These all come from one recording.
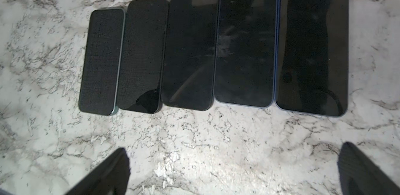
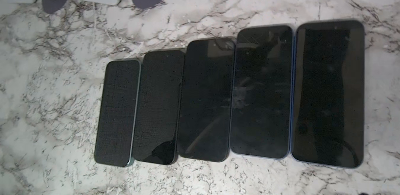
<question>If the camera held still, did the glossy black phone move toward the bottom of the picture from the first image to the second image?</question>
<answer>yes</answer>
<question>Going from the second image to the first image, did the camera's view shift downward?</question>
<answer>yes</answer>
